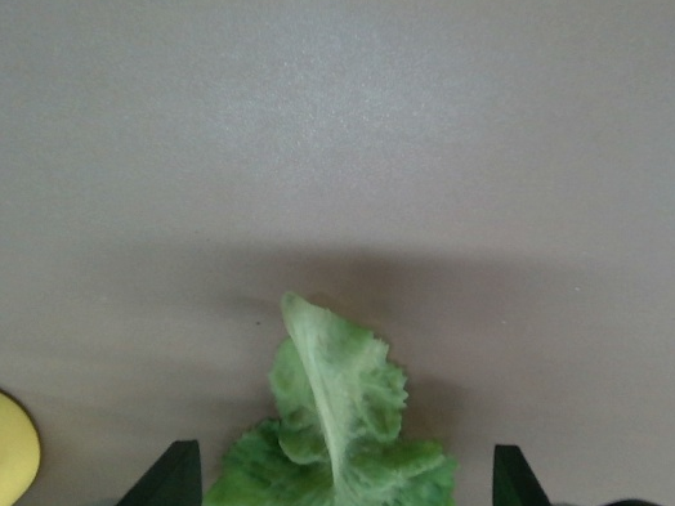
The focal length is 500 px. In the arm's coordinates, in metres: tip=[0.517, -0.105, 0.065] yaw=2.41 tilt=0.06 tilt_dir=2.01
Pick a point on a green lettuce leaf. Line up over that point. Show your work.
Green lettuce leaf: at (320, 497)
Where the gripper would land: (351, 400)
Offset right in the image: about -0.015 m
Offset up in the image: about -0.047 m
Image right, in the arm's axes = (cos(yaw), sin(yaw)) = (cos(2.41), sin(2.41)) = (-0.744, 0.668)
Image up, in the arm's axes = (-sin(yaw), cos(yaw)) = (-0.668, -0.744)
Move = offset right * image right + offset up * image up = -0.015 * (-0.744, 0.668) + (-0.047) * (-0.668, -0.744) = (0.043, 0.025) m
New position = tip + move = (0.517, -0.105) + (0.043, 0.025) = (0.560, -0.080) m
Distance to move = sqrt(0.043^2 + 0.025^2) = 0.050 m
Lined up already (within 0.02 m)? 0.050 >= 0.02, so no
